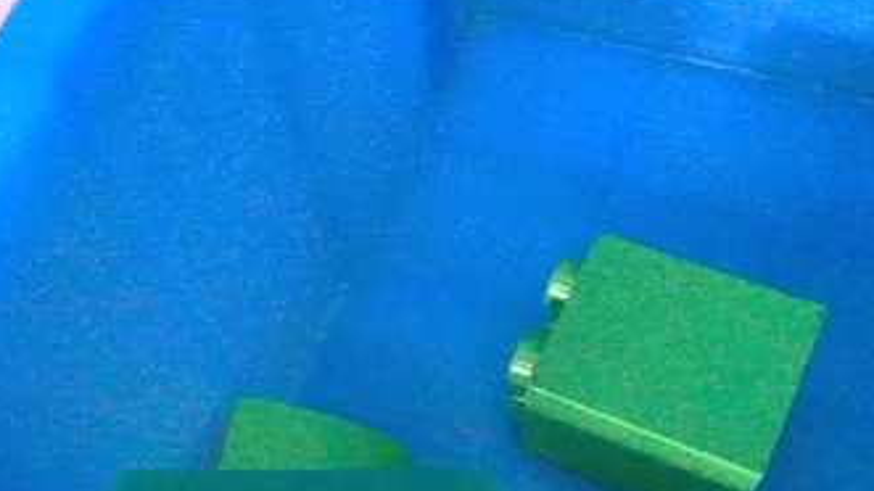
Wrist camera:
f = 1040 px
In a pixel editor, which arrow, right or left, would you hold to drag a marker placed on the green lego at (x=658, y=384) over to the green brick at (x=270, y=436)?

left

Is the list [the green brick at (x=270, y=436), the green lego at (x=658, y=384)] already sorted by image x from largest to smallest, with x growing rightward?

no

